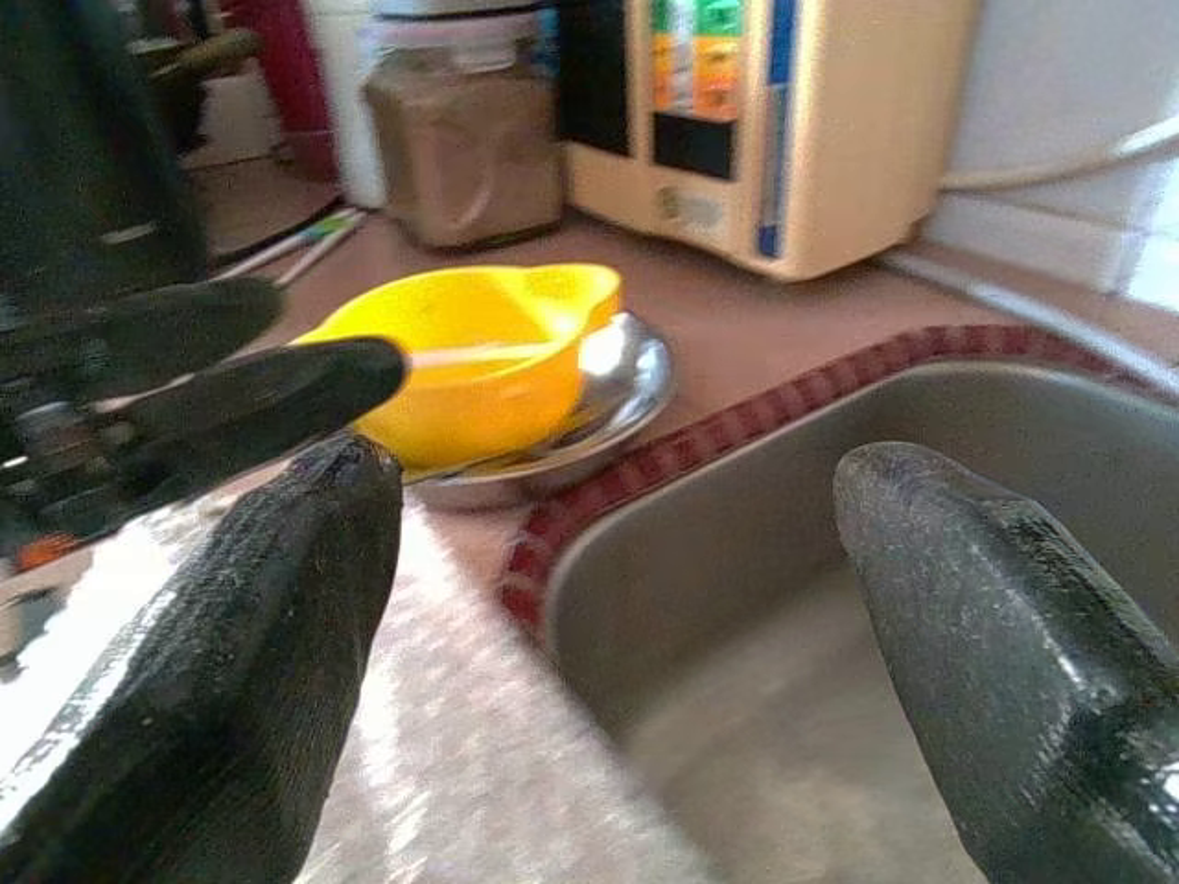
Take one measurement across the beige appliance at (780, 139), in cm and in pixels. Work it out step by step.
True span ~ 24.2 cm
Endpoints: (564, 139), (947, 139)
Span in the image = 947 - 564 = 383 px
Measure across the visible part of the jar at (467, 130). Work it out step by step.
True span ~ 12.0 cm
Endpoints: (378, 138), (553, 124)
Span in the image = sqrt((553 - 378)**2 + (138 - 124)**2) = 176 px
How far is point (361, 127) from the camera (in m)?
0.566
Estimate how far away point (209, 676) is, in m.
0.056
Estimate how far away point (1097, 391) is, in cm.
34.4
